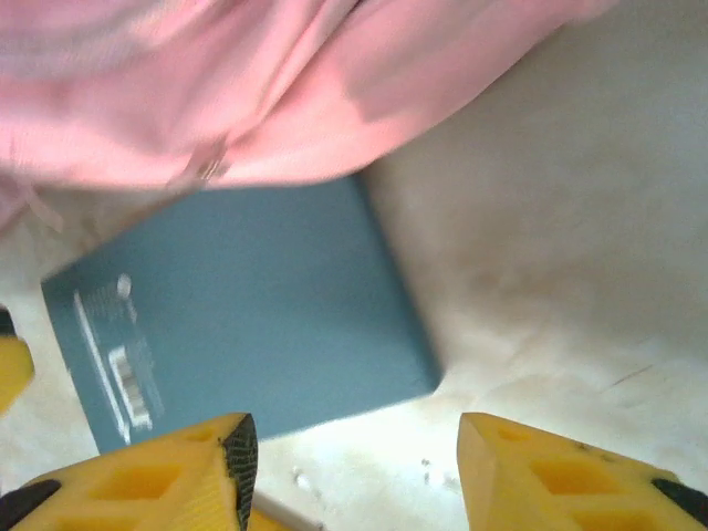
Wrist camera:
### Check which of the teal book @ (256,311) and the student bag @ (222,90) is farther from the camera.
the teal book

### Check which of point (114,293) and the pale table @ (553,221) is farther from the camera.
point (114,293)

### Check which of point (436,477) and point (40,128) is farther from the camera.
point (436,477)

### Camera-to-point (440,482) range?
14.6 centimeters

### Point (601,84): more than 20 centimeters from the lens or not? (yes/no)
no

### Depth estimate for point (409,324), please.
13.3 centimeters

